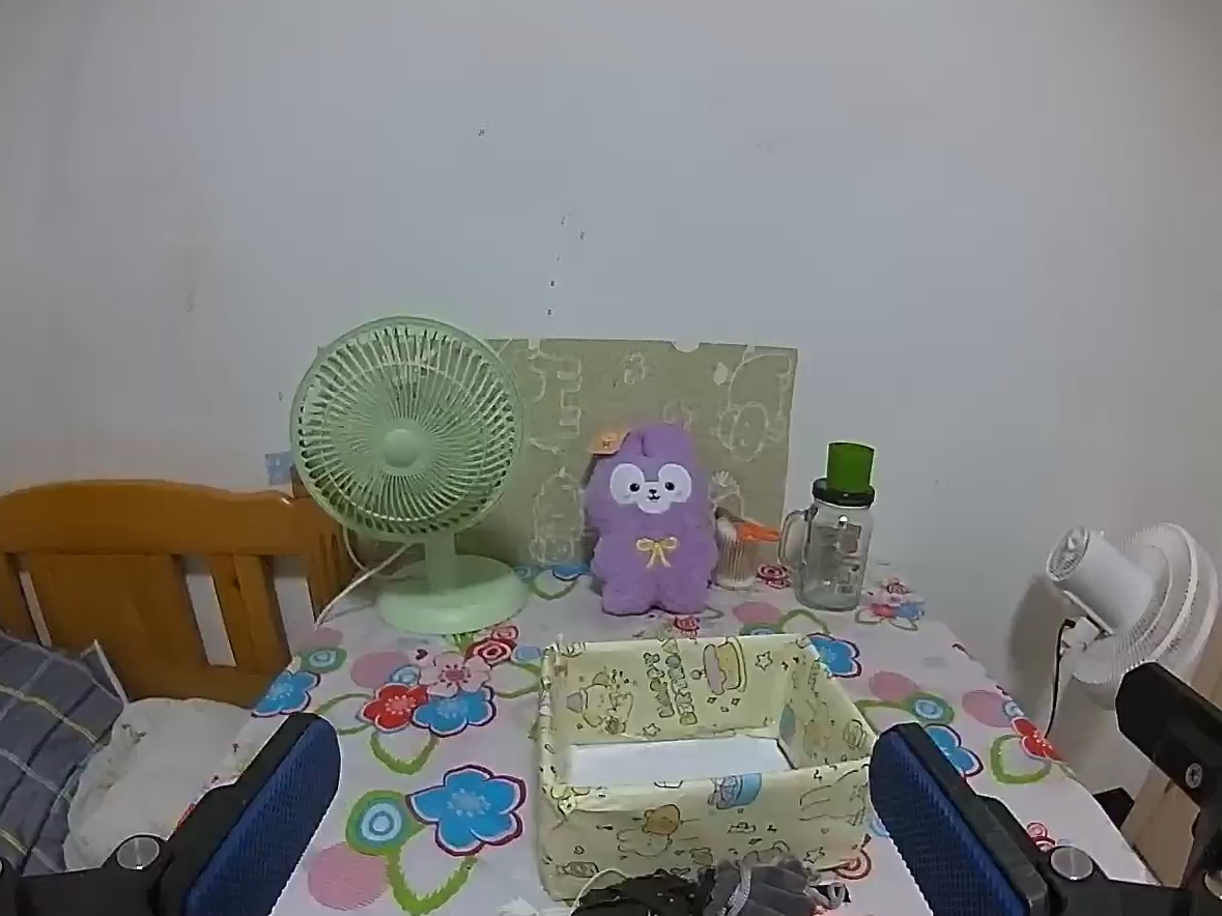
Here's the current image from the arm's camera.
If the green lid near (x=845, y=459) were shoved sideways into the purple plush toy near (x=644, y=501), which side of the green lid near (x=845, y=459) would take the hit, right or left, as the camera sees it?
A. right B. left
B
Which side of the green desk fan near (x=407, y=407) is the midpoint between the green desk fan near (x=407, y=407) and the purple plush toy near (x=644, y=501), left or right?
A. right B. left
A
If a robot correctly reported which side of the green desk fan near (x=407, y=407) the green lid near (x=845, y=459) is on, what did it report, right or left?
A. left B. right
B
